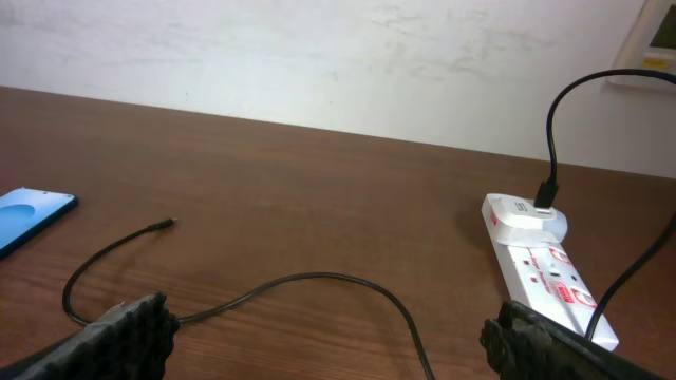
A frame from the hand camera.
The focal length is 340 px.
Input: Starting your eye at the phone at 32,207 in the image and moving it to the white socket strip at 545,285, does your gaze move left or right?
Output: right
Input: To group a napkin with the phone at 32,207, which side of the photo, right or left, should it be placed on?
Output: left
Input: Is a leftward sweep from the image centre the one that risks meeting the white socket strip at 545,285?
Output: no
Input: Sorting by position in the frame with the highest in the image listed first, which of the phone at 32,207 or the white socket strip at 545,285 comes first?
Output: the phone
